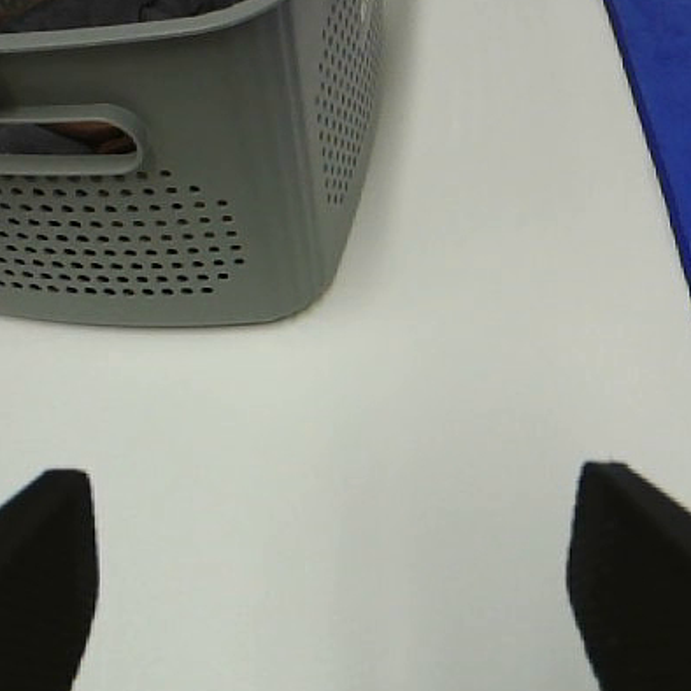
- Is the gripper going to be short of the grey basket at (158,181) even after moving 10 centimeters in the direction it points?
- yep
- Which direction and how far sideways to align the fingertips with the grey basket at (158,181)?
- 7.0 centimeters to the left
